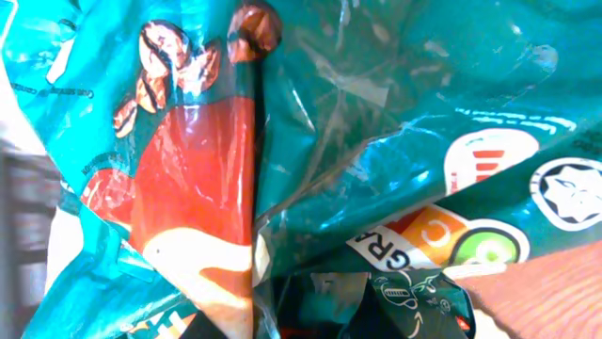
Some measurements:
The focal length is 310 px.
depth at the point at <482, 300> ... 35.7 cm
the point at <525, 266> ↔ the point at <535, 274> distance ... 1.3 cm
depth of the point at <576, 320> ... 33.9 cm
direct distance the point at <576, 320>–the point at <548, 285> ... 4.0 cm
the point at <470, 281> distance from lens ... 36.5 cm
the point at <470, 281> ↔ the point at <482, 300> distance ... 2.4 cm
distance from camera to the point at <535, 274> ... 35.7 cm
